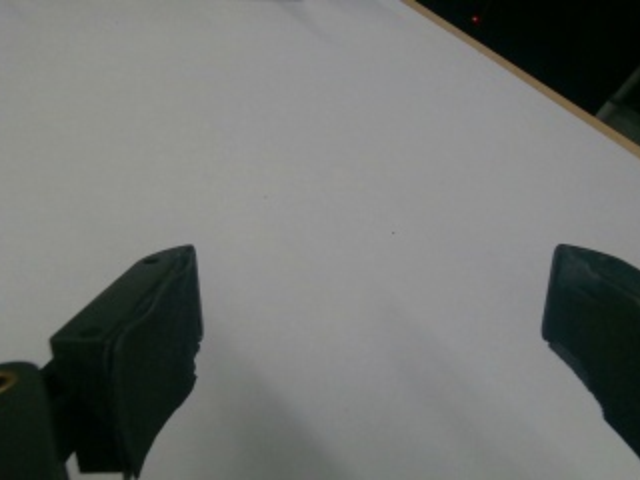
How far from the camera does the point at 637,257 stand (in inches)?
9.85

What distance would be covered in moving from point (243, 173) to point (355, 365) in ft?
0.334

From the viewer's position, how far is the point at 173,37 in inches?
10.54

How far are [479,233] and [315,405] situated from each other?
132mm

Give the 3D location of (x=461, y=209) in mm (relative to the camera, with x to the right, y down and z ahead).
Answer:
(76, -17, 233)

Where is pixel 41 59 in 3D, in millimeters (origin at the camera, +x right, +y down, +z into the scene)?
(-137, -89, 216)

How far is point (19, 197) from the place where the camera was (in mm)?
159

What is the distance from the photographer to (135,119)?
0.677 feet

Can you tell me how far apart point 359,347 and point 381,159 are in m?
0.122

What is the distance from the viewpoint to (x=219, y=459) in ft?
0.394

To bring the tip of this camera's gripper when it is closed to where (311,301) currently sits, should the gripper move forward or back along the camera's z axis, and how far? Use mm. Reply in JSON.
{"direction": "forward", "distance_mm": 52}

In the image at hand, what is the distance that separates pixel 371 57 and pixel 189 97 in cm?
16.6

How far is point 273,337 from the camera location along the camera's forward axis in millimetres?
150

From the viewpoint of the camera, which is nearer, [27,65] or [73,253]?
[73,253]

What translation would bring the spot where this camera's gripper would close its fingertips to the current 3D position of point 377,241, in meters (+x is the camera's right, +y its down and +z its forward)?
(0.014, -0.006, 0.085)

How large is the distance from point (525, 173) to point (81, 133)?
0.835ft

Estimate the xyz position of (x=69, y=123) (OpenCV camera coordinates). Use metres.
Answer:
(-0.110, -0.051, 0.192)

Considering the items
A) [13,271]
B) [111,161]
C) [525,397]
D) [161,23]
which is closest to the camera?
[13,271]

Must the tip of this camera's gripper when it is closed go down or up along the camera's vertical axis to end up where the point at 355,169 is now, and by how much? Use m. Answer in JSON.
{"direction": "up", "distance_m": 0.044}

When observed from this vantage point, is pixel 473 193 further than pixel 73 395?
Yes

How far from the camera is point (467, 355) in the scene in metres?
0.168

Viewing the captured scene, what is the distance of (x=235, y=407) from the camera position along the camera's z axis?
13.1cm

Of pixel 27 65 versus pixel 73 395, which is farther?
pixel 27 65

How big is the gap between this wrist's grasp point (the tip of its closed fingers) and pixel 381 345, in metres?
0.059

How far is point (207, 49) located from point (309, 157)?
108mm

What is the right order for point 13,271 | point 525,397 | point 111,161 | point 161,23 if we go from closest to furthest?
point 13,271, point 525,397, point 111,161, point 161,23

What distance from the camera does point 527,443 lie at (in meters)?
0.149
